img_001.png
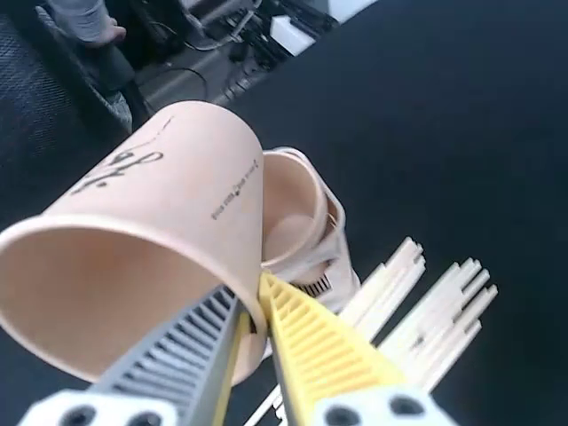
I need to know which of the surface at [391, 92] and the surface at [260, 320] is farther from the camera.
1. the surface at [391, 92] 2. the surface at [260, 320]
1
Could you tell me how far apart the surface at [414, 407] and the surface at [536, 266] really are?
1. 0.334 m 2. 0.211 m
1
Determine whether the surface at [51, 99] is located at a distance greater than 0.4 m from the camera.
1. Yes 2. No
1
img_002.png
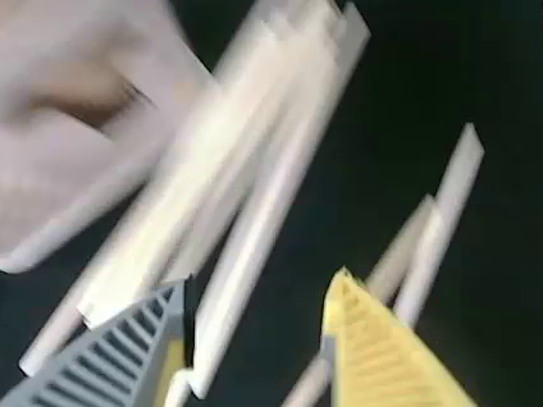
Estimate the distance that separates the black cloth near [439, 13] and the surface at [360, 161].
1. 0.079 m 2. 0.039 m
1
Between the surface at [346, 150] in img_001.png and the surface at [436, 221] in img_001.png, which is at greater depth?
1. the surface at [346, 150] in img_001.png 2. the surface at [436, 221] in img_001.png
1
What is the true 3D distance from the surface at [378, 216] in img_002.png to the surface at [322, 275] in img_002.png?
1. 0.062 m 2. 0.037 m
2
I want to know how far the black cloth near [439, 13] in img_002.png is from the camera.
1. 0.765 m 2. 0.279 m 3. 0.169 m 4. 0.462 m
2
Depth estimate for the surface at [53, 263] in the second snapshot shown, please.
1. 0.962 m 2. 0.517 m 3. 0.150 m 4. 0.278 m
4
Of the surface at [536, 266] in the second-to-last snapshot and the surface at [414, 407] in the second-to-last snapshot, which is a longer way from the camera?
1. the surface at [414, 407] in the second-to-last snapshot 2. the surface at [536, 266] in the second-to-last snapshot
2
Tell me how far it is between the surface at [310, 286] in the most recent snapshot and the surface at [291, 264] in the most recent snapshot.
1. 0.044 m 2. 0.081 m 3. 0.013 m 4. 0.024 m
3
